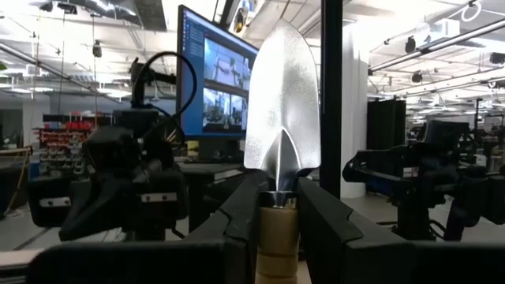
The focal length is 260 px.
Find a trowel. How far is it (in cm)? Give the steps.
Location: (282, 140)
Edges: (245, 151), (319, 151)
Apparent size = 319 − 245 = 74 px
Actual size ≈ 3.2 cm
Depth = focal length × actual size ÷ apparent size = 260 × 3.2 ÷ 74 = 11.2 cm
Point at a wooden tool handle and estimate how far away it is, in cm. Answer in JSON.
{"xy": [278, 245], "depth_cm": 9.1}
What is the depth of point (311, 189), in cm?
9.2
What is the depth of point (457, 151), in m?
0.482
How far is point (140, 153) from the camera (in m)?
0.353
